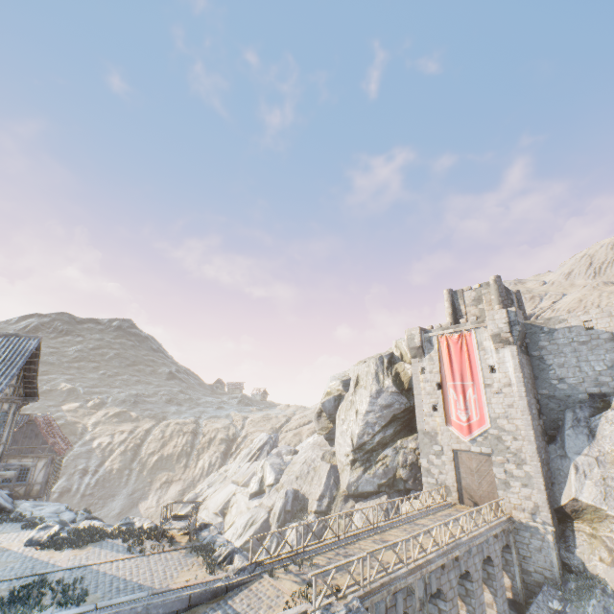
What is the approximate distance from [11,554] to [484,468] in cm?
2918

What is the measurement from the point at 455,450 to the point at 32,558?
27429mm

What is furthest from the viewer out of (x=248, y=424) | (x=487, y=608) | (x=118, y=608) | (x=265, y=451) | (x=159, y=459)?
(x=248, y=424)

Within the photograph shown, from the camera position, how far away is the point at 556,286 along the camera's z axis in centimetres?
7869

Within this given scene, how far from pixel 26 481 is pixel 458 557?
30.7 meters

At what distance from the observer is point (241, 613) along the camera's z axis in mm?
11156

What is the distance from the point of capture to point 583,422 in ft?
70.1

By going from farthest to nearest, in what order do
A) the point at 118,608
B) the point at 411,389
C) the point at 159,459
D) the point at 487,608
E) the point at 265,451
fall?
the point at 159,459
the point at 265,451
the point at 411,389
the point at 487,608
the point at 118,608

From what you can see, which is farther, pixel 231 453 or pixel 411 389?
pixel 231 453

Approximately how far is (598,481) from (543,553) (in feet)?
19.5

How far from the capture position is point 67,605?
10.8 m

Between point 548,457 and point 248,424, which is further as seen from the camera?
point 248,424

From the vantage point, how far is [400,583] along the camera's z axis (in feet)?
43.1

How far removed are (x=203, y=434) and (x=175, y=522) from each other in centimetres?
5070

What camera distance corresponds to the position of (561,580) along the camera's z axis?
18.9 m

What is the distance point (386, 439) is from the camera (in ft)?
102

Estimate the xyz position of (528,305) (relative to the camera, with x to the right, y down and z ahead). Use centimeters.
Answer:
(5231, -34, 7262)

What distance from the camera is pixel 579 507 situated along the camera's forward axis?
743 inches

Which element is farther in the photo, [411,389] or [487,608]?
[411,389]

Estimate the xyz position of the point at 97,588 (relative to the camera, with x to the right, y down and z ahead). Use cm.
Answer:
(-822, 1103, 1203)

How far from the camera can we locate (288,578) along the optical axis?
42.1 ft

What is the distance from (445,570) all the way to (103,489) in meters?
49.6

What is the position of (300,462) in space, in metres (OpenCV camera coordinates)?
(-0.80, 20.03, 39.44)
